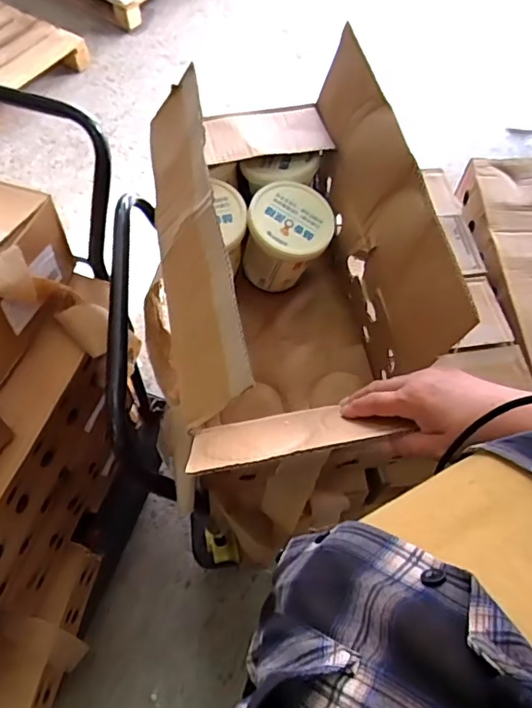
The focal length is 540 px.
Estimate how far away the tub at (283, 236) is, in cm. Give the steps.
Edge pixels: (281, 181), (281, 292)
Physical size ≈ 16.0 cm
Size in pixels = 292 - 181 = 111 px
Distance from the camera = focal length · physical size / size in pixels = 540 · 16.0 / 111 = 77.8 cm
